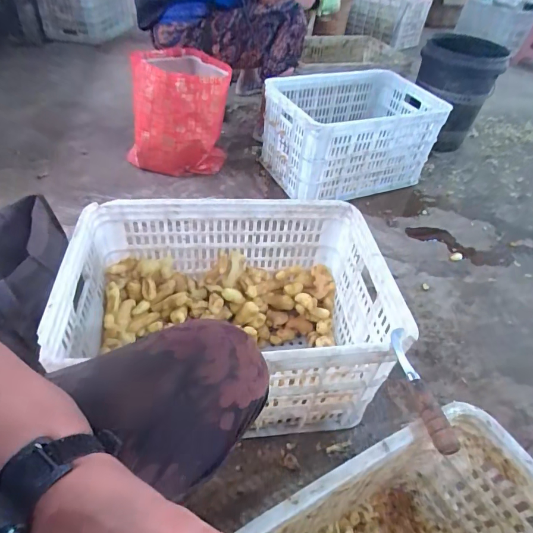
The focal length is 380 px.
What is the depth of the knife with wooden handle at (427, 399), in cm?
48.4
